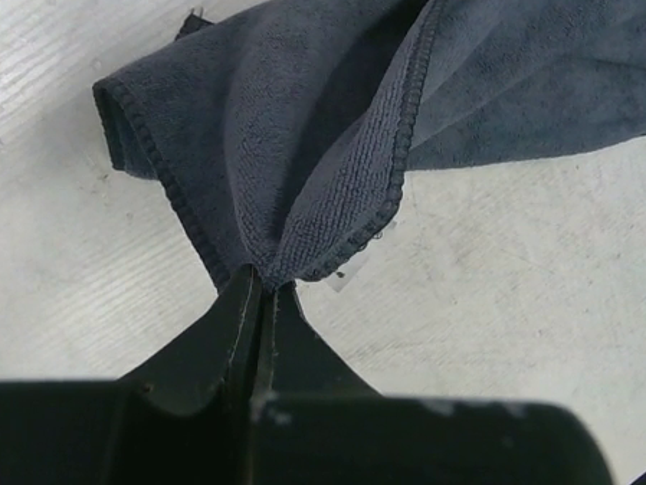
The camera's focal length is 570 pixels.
nearer item, point (163, 17) vs point (331, 297): point (163, 17)
line length point (617, 295) to point (495, 169) (centimetres): 14.1
point (400, 75) depth from viewpoint (centimetres): 17.8
